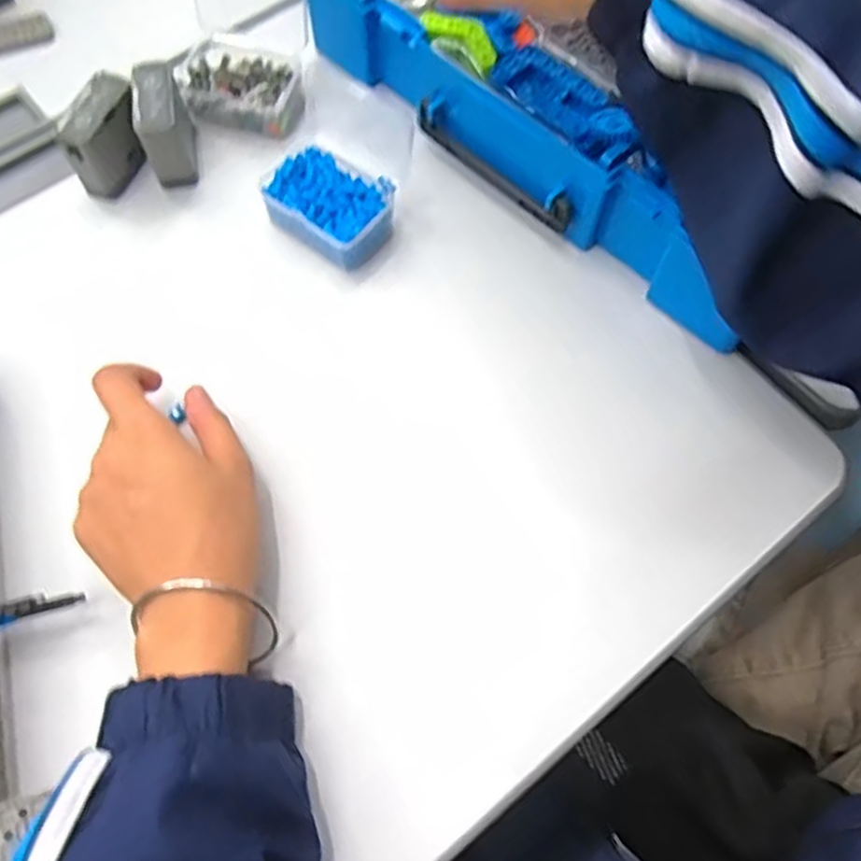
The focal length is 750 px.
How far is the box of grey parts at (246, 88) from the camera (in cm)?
49.8
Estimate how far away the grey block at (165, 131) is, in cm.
46.9
